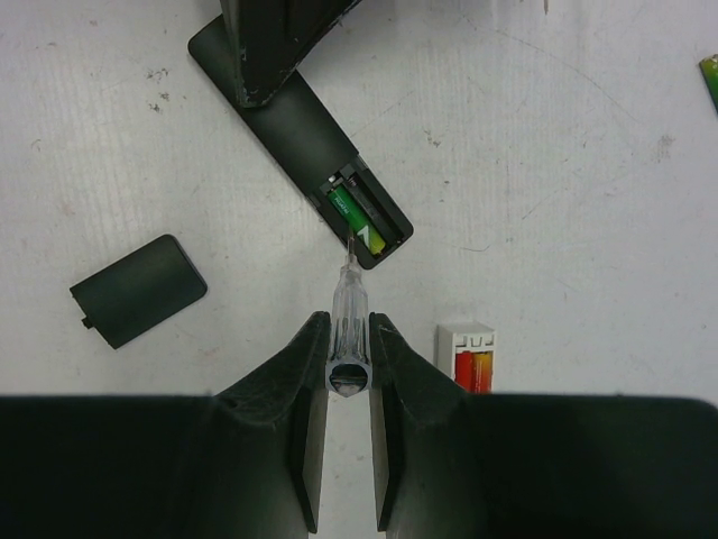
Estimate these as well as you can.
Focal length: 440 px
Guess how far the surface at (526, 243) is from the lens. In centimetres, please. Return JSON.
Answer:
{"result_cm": 28.5}
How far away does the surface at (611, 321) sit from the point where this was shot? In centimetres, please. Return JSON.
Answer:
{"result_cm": 30.9}
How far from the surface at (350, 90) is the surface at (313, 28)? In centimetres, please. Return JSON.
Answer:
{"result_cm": 5.5}
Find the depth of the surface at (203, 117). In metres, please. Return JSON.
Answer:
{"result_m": 0.228}
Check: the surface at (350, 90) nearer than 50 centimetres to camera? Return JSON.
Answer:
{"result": true}
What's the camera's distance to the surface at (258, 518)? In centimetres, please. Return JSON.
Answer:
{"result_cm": 5.2}
